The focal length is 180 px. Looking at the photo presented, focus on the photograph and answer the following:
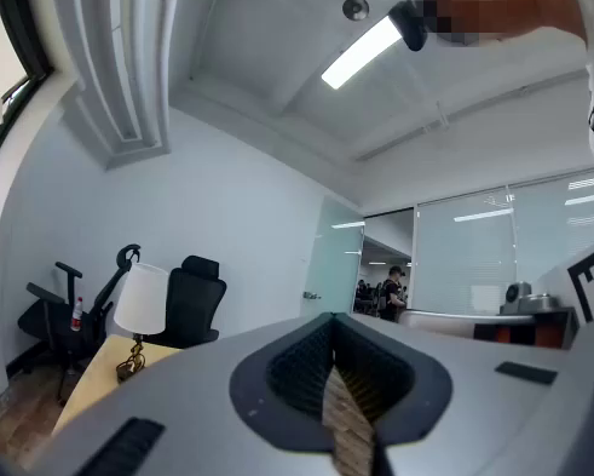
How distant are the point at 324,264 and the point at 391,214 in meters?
1.283

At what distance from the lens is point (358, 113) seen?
6.832 feet

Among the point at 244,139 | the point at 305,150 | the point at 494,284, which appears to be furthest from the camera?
the point at 305,150

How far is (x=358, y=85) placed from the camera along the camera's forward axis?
168.0 cm

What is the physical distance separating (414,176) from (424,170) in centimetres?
15.2

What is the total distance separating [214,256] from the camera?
1735mm

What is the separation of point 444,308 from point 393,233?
1857mm

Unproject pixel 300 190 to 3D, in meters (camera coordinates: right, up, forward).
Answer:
(0.038, 0.592, 2.253)

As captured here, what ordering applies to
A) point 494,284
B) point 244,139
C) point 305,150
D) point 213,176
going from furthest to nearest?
point 305,150 > point 244,139 > point 213,176 > point 494,284

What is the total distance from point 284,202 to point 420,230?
5.374 ft

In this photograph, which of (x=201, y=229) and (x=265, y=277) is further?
(x=265, y=277)

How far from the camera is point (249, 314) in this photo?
72.00 inches

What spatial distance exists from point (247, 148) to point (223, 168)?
0.389m

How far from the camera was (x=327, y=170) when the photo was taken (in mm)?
2639

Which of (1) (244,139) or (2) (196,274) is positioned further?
(1) (244,139)

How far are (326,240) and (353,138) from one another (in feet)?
5.558

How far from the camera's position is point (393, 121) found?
6.612ft

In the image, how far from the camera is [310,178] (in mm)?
2335

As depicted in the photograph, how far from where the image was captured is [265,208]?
2017mm

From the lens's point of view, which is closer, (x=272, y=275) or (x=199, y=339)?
(x=199, y=339)

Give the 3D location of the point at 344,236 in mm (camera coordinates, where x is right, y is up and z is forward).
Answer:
(658, 13, 2499)

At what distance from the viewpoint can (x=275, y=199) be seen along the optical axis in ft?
6.838

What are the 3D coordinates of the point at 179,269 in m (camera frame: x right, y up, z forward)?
(-1.046, -0.285, 1.531)
